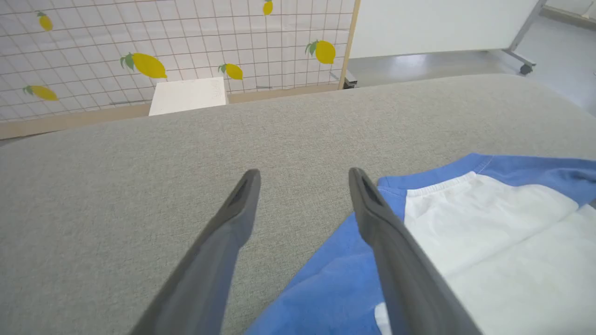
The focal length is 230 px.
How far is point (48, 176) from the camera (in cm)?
24.9
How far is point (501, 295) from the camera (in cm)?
18.7
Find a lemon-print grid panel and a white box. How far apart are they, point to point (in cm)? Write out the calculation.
Lemon-print grid panel: pixel (186, 37), depth ≈ 67.2 cm
White box: pixel (189, 95), depth ≈ 71.8 cm
Difference in the image plane ≈ 16.3 cm
Depth difference = 71.8 - 67.2 = 4.6 cm
Straight-line distance = sqrt(difference in the image plane^2 + depth difference^2) = sqrt(16.3^2 + 4.6^2) = 16.9 cm
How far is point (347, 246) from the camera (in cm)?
20.4
